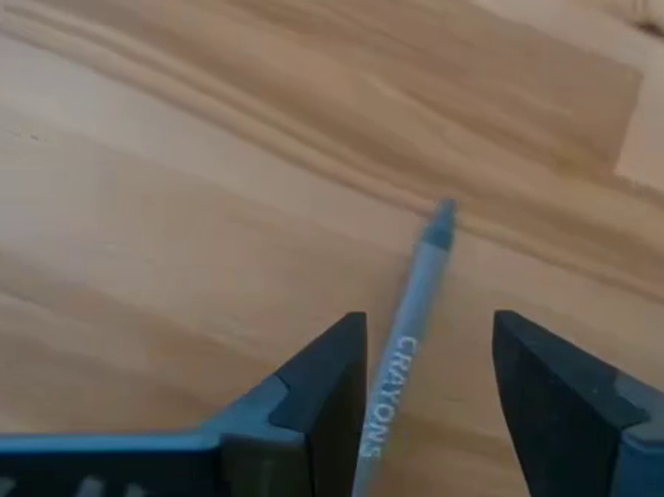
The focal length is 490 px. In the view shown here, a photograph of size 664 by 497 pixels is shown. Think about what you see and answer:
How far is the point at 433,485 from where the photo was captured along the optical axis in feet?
0.41

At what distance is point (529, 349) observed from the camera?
80mm

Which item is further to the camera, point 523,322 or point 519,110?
point 519,110

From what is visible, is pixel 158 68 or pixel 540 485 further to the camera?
pixel 158 68

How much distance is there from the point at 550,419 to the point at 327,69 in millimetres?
106

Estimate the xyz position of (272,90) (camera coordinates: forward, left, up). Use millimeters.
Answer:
(136, 16, 44)

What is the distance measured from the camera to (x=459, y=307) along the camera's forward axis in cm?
13.0

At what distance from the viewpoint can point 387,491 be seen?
126 millimetres

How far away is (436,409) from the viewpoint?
128 millimetres

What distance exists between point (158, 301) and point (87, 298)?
0.02 m

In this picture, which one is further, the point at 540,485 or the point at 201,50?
the point at 201,50

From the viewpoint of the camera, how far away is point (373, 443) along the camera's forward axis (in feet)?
0.42

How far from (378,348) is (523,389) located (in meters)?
0.05

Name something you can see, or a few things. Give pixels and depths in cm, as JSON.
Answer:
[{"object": "tabletop", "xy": [201, 187], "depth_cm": 13.5}, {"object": "grey crayon", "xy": [408, 325], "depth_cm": 12.9}]

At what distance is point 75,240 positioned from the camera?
13.4 centimetres

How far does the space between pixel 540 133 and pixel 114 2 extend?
124 mm

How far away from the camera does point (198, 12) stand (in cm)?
13.9

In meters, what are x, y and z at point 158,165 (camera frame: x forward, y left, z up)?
(0.135, 0.046, 0.022)
